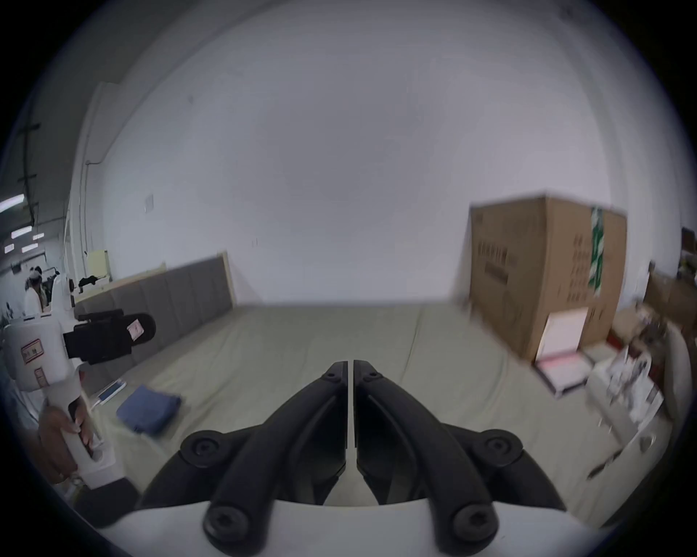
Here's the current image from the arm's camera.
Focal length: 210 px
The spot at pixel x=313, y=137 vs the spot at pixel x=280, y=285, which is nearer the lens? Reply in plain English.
Comparing the spot at pixel x=313, y=137 with the spot at pixel x=280, y=285, the nearer to the camera is the spot at pixel x=313, y=137.
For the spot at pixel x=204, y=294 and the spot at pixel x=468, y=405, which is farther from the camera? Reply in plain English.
Of the two, the spot at pixel x=204, y=294 and the spot at pixel x=468, y=405, the farther is the spot at pixel x=204, y=294.
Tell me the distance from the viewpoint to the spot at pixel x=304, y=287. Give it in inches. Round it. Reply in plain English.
The spot at pixel x=304, y=287 sits 48 in from the camera.
